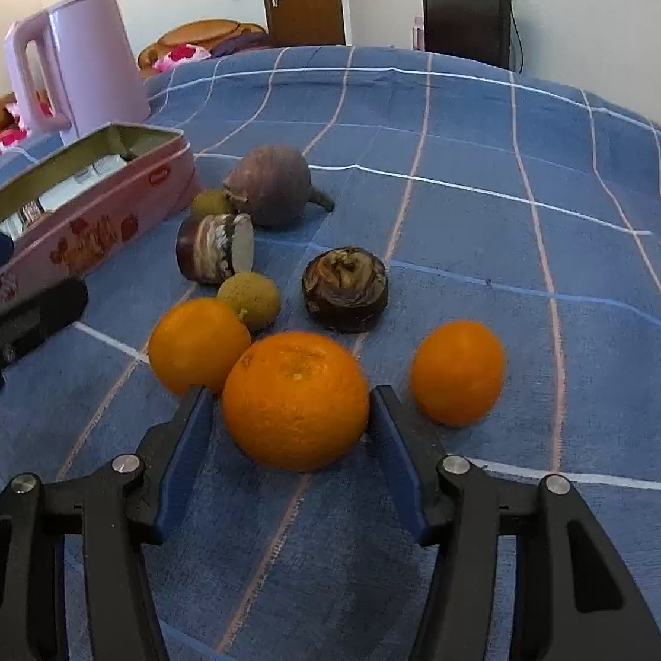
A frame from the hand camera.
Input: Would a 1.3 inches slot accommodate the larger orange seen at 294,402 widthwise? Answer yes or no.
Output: No
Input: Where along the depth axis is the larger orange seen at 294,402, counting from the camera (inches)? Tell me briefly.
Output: 3.9 inches.
